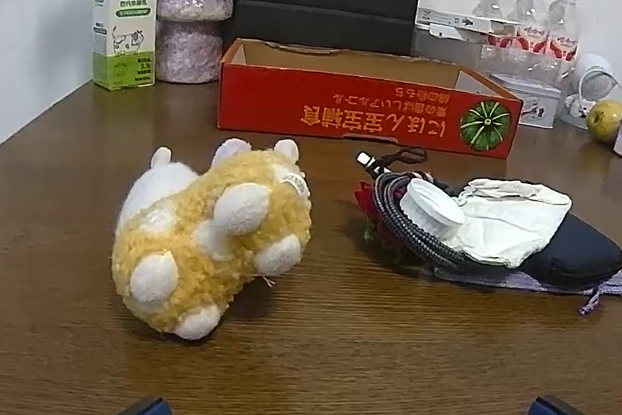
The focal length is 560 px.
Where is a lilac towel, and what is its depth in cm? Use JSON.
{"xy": [516, 280], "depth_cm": 34.3}
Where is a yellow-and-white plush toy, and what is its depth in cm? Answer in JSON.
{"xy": [194, 236], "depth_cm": 23.1}
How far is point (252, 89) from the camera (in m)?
0.535
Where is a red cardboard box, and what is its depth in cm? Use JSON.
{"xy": [276, 89], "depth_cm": 53.8}
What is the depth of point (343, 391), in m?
0.244
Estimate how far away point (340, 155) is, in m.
0.532
